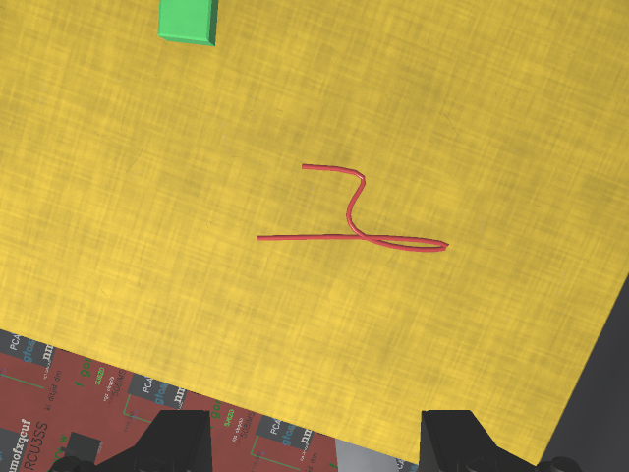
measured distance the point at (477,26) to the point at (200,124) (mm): 178
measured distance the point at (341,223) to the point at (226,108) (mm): 101
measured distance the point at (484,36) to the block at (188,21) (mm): 176
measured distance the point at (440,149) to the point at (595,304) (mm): 147
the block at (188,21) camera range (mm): 343
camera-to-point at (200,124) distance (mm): 382
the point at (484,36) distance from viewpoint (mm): 375
